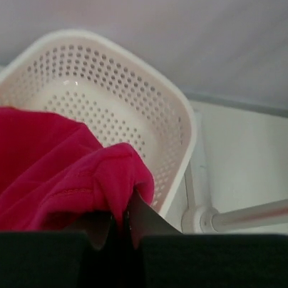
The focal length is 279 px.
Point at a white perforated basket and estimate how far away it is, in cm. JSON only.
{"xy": [107, 91], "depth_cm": 42.9}
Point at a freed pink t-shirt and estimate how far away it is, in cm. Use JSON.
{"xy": [0, 162], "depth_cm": 26.3}
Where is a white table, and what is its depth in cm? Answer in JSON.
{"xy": [264, 154], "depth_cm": 50.2}
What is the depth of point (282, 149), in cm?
52.0
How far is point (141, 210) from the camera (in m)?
0.098
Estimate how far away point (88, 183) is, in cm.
10.1
